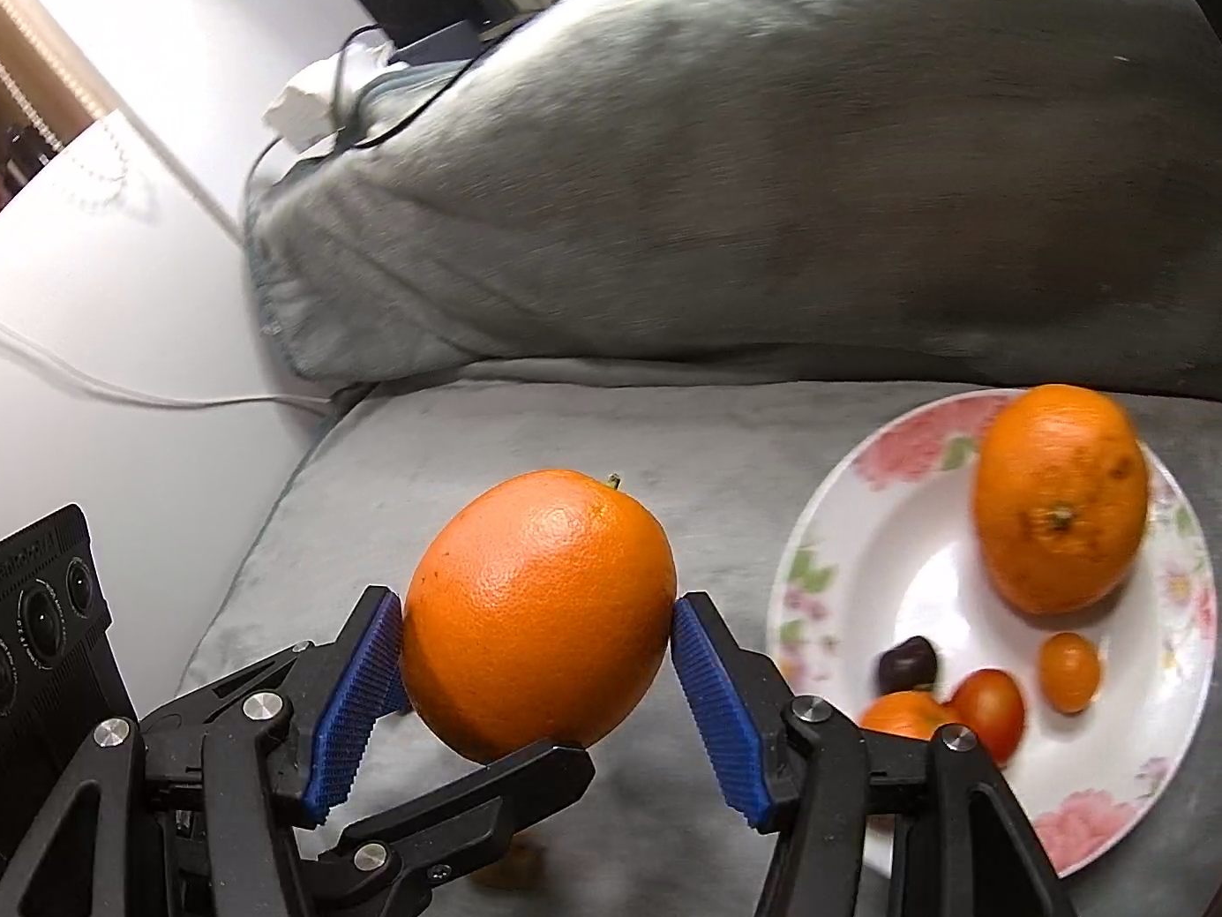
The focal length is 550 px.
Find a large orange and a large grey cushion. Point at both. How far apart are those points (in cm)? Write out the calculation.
Large orange: pixel (538, 604), depth ≈ 10.2 cm
Large grey cushion: pixel (651, 914), depth ≈ 13.8 cm
Difference in the image plane ≈ 13.8 cm
Depth difference = 13.8 - 10.2 = 3.6 cm
Distance = √(difference in the image plane² + depth difference²) = √(13.8² + 3.6²) = 14.3 cm
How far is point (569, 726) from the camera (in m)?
0.104
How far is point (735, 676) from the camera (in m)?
0.082
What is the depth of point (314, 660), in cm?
8.7
